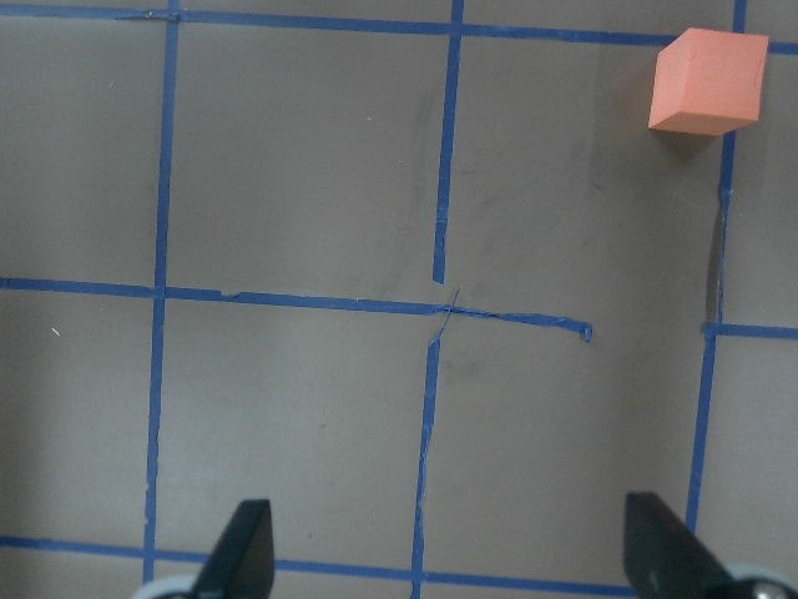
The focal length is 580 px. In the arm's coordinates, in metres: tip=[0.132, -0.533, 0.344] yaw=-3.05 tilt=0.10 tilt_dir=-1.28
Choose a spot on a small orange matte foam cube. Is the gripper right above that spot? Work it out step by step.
Small orange matte foam cube: at (707, 80)
Spot straight below the gripper: (427, 364)
Gap right in the image: about 0.213 m
Gap up in the image: about 0.215 m
Image right, in the arm's axes = (cos(yaw), sin(yaw)) = (cos(-3.05), sin(-3.05)) = (-0.996, -0.091)
Image up, in the arm's axes = (-sin(yaw), cos(yaw)) = (0.091, -0.996)
Move = gap right * image right + gap up * image up = 0.213 * (-0.996, -0.091) + 0.215 * (0.091, -0.996) = (-0.193, -0.234) m
New position = tip + move = (0.132, -0.533) + (-0.193, -0.234) = (-0.061, -0.767) m
Length of the move = sqrt((-0.193)^2 + (-0.234)^2) = 0.303 m
Lined up (within 0.02 m)? 0.303 >= 0.02, so no
